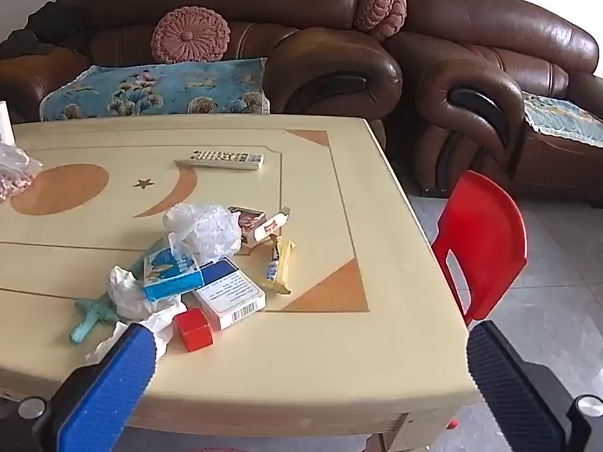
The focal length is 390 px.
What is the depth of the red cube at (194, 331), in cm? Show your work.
Actual size ≈ 4.3 cm
Endpoints: (186, 310), (202, 349)
Size in the image = √((202 − 186)² + (349 − 310)²) = 42 px
Distance = focal length × actual size / size in the image = 390 × 4.3 / 42 = 39.9 cm
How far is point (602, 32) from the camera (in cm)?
190.2
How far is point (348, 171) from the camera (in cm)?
73.9
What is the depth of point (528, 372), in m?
0.080
